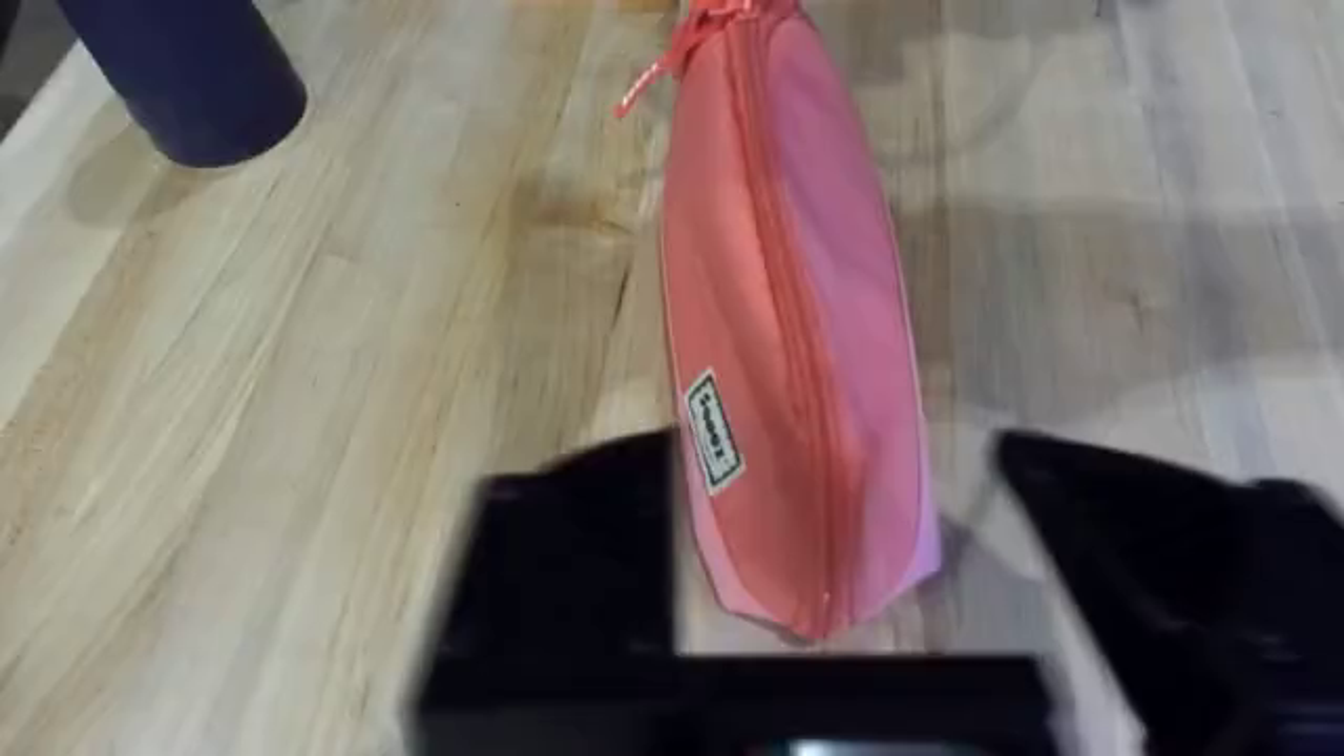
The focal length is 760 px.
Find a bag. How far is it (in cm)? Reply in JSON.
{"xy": [788, 358], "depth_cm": 21.9}
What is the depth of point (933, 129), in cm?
36.3
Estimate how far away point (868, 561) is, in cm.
21.9
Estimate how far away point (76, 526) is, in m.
0.279
